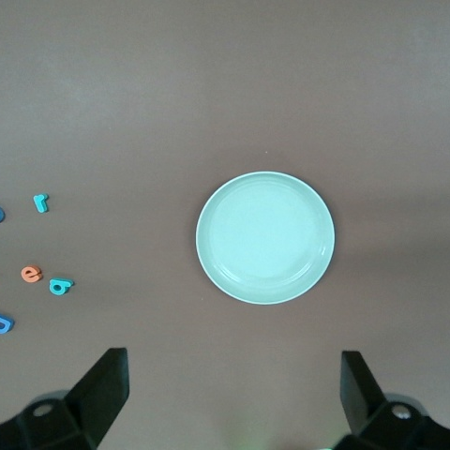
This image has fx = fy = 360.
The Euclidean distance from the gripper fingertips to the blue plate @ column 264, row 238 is 0.378m.
